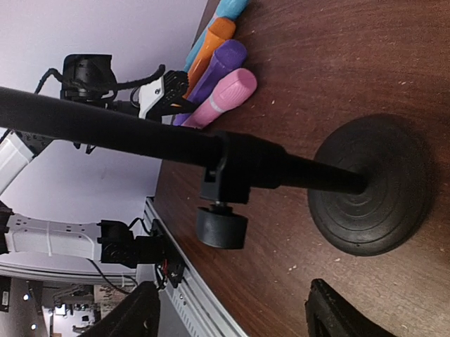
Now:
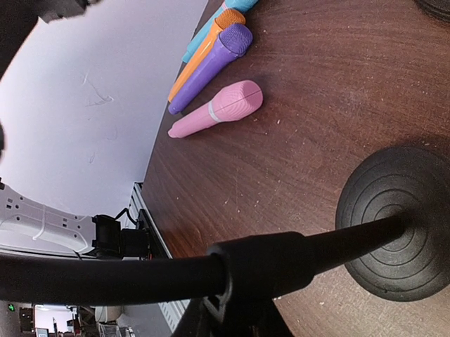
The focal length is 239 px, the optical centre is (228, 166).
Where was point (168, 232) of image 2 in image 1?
[183, 236]
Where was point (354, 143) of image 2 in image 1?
[340, 100]
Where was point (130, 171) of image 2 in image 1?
[141, 186]
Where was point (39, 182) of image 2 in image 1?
[52, 200]
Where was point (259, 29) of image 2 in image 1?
[248, 31]
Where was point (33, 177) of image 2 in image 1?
[46, 195]
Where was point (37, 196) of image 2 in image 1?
[51, 214]
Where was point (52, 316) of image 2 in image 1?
out of view
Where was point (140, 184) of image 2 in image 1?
[152, 198]
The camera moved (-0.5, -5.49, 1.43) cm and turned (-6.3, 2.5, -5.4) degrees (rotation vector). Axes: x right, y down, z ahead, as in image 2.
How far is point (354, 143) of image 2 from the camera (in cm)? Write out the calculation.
Same point in image 1: (340, 100)
Lens distortion: too large to triangulate
Depth by eye ≈ 18.8 cm
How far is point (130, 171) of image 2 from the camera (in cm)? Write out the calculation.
Same point in image 1: (141, 186)
Lens distortion: too large to triangulate
Depth by eye ≈ 63.9 cm
